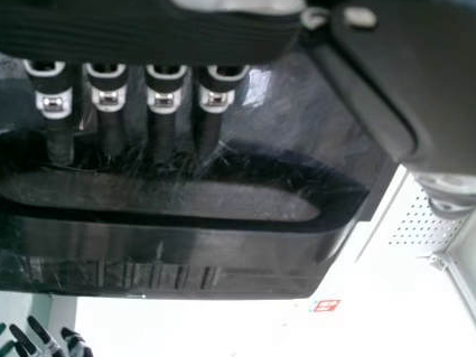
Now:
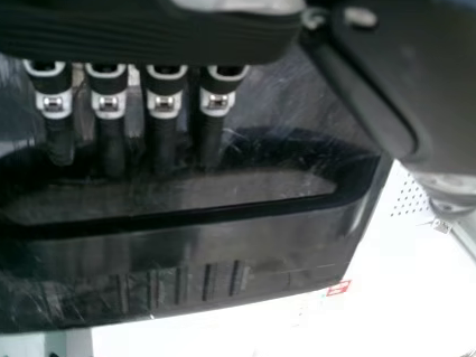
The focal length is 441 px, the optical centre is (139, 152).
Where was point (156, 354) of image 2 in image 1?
[137, 338]
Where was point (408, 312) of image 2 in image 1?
[391, 342]
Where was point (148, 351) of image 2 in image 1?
[130, 334]
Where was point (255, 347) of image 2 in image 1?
[235, 348]
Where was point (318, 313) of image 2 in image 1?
[302, 326]
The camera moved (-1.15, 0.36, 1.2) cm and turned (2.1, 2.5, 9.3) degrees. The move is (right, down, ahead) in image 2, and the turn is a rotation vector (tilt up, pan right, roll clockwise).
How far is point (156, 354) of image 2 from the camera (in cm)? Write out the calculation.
Same point in image 1: (137, 338)
Lens distortion: too large to triangulate
Depth by eye ≈ 95.4 cm
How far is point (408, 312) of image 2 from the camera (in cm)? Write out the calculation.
Same point in image 1: (391, 342)
Lens distortion: too large to triangulate
Depth by eye ≈ 100.1 cm
